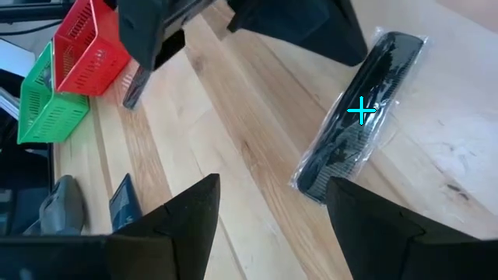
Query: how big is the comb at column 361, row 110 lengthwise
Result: approx. 5 inches
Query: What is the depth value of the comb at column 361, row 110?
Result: approx. 7 inches
